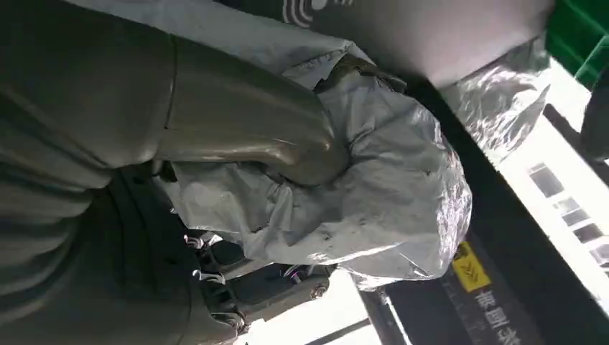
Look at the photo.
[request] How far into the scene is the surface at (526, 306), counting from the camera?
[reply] 25.7 cm
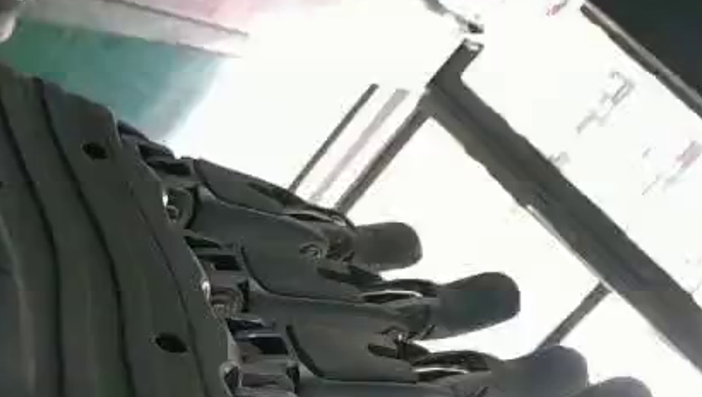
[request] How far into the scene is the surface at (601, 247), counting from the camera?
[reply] 288.7 cm
